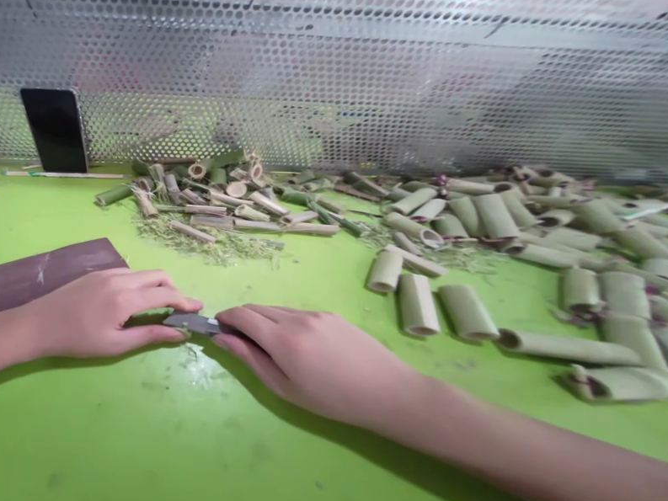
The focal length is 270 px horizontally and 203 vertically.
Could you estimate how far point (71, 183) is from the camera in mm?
290

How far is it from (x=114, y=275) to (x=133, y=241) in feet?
0.381

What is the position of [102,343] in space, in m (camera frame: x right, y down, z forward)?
(-0.147, 0.097, 0.155)

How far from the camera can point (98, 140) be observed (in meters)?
0.376

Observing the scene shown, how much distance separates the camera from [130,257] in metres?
0.251

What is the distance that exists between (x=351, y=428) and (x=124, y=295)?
0.184 m

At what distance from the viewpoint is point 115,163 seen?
0.348 m

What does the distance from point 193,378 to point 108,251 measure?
0.615 feet

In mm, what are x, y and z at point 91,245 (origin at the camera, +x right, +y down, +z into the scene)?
(-252, -1, 237)

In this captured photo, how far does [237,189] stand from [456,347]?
0.307 meters

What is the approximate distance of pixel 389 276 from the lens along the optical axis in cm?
39.0

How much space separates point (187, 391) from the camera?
0.202 meters

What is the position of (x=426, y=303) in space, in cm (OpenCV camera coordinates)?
(7.6, 6.7, 37.1)

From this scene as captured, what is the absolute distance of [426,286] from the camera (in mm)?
394

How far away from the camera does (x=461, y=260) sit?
49.5 centimetres

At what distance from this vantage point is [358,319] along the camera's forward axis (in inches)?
13.52
